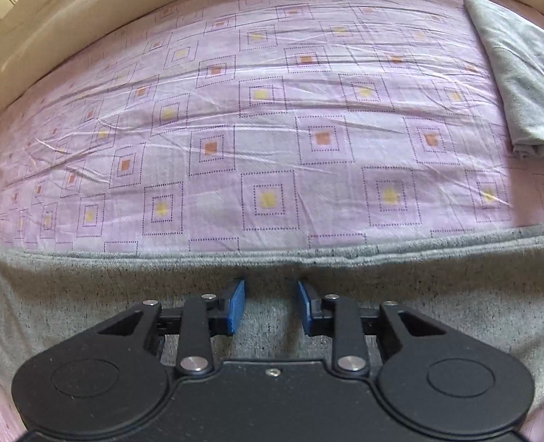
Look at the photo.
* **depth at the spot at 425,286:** 12.8 cm.
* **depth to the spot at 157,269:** 16.9 cm.
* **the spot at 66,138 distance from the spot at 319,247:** 31.4 cm.
